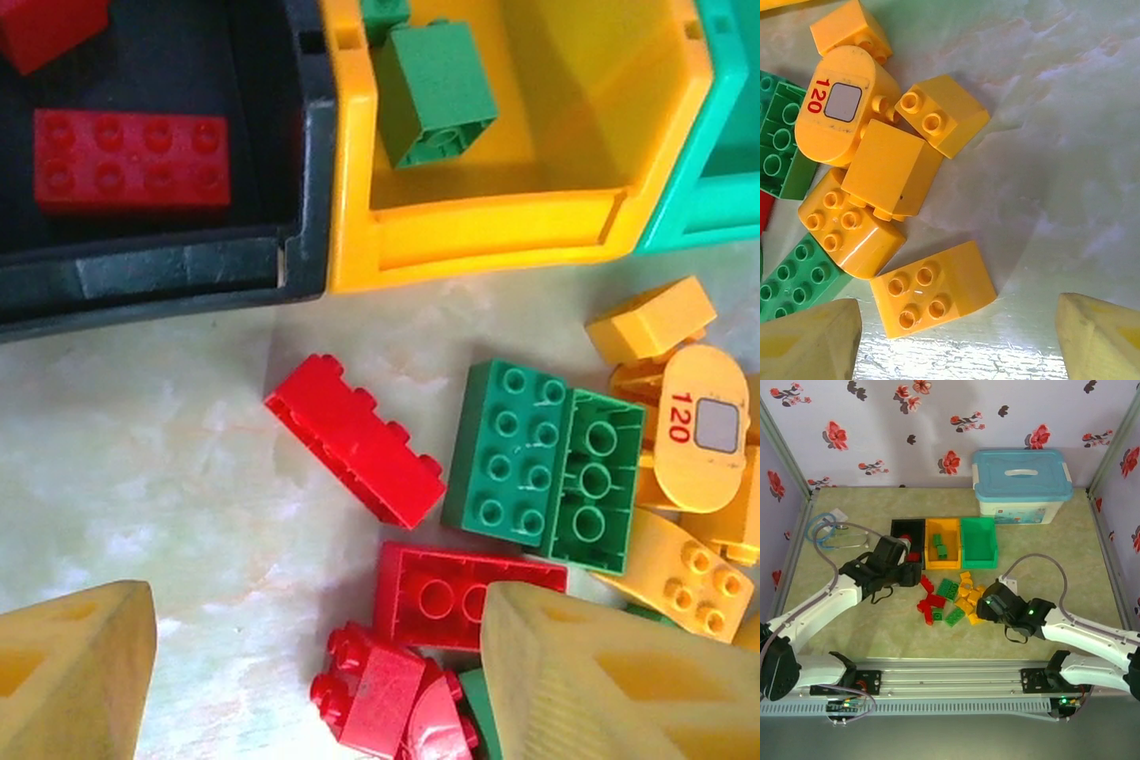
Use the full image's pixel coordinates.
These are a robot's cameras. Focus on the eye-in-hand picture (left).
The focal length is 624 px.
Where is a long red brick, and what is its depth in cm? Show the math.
Location: (355, 439)
Opposite edges: (292, 373), (429, 511)
Apparent span = √((429 - 292)² + (511 - 373)²) = 194 px
Physical span ≈ 6.4 cm
Distance from the camera = focal length × physical span / apparent span = 624 × 6.4 / 194 = 20.6 cm
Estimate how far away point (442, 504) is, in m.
0.237
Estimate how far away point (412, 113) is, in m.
0.220
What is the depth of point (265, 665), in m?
0.217
